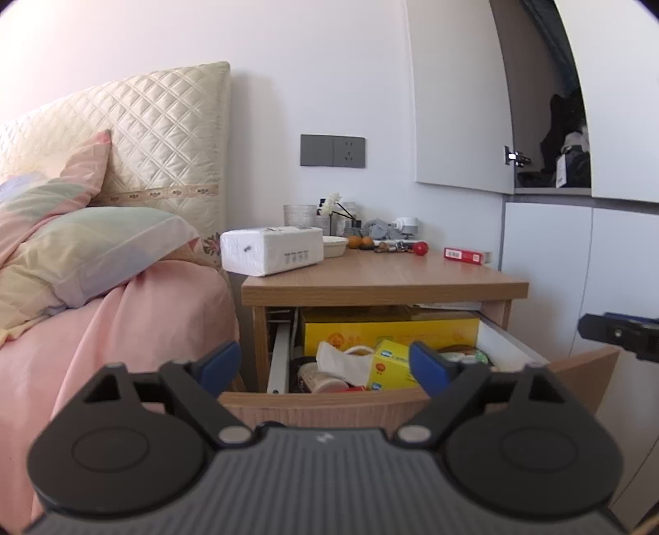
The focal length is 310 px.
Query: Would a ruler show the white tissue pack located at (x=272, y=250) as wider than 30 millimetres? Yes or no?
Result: yes
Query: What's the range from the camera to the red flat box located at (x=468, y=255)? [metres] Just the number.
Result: 0.518
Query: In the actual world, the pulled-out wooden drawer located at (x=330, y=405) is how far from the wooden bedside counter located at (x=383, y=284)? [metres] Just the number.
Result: 0.205
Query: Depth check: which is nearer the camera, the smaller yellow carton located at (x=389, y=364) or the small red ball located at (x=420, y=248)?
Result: smaller yellow carton
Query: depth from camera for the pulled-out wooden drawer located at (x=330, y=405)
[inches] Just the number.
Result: 6.9
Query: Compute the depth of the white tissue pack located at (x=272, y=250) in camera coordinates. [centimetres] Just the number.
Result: 38.0
